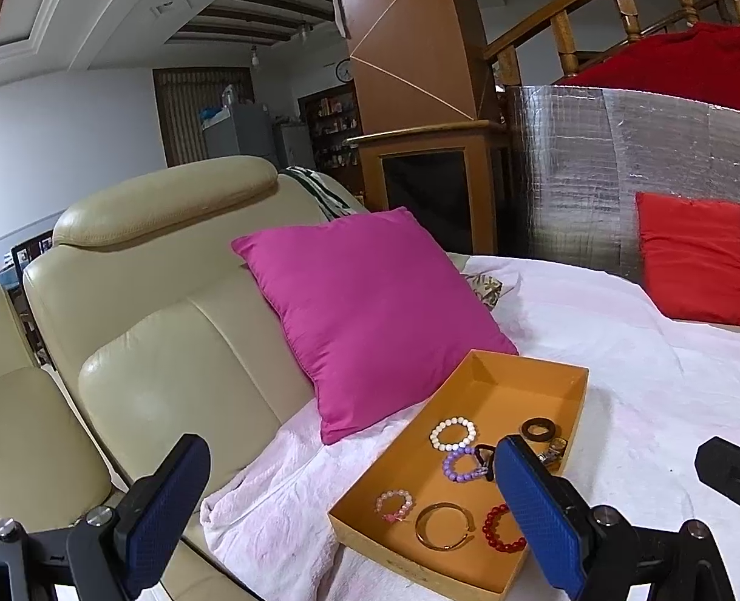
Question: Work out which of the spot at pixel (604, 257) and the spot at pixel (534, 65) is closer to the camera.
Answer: The spot at pixel (604, 257)

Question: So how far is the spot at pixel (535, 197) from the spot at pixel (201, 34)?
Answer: 13.5 feet

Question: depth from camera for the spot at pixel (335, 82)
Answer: 14.3 feet

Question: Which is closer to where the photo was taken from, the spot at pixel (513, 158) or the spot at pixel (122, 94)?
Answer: The spot at pixel (513, 158)

